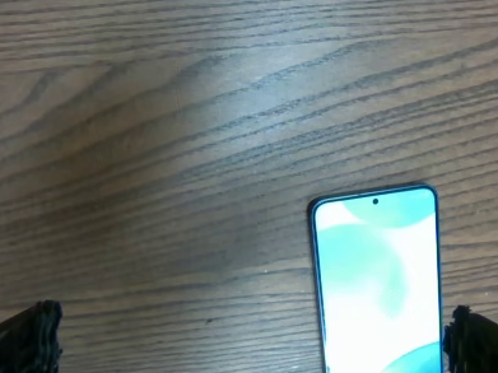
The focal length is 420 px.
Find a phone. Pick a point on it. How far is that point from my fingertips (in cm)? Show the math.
Where the fingertips would meet: at (253, 331), depth ≈ 9.5 cm
Phone: at (375, 227), depth ≈ 23.8 cm
Forward = object depth − fingertip depth = 23.8 − 9.5 = 14.3 cm
Right of the fingertips ≈ 6.8 cm
Down from the fingertips ≈ -0.9 cm
Distance = √(forward² + right² + down²) = √(14.3² + 6.8² + (-0.9)²) = 15.9 cm
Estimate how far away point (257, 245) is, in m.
0.239
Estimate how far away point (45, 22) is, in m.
0.205
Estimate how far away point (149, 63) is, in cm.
21.5
